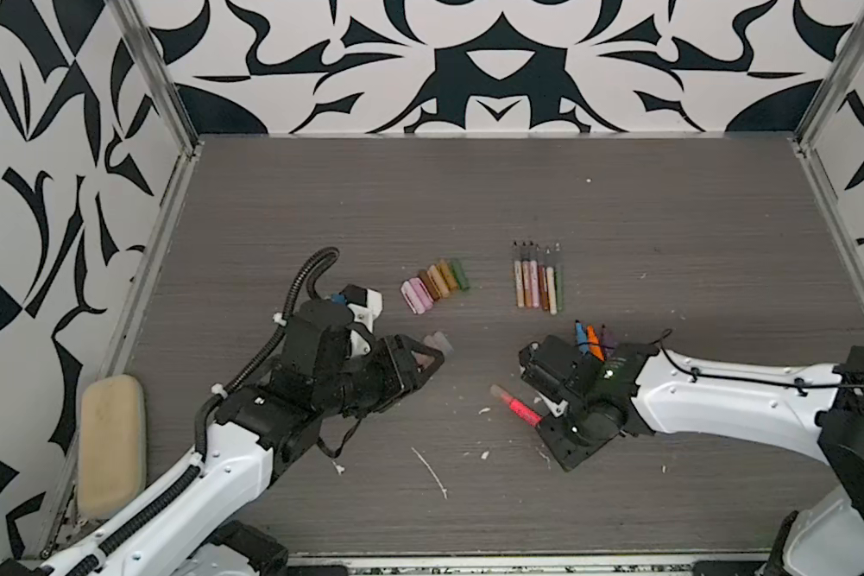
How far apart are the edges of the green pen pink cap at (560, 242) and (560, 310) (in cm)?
11.6
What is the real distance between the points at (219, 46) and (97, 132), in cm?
24.8
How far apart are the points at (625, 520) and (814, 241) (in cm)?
60.4
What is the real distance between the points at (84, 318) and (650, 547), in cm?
84.2
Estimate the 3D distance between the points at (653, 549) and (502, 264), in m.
0.442
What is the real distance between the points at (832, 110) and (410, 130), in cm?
78.2
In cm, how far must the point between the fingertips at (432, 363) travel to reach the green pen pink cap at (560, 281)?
28.7
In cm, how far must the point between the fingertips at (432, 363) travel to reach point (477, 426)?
13.5
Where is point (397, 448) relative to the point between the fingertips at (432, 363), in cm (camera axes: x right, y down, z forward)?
-5.0, 12.6, 4.9
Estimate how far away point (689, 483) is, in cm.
84.3
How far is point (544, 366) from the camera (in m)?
0.701
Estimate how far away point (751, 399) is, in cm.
52.6
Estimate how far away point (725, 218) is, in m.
1.124
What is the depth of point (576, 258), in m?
1.067
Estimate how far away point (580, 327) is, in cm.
97.2
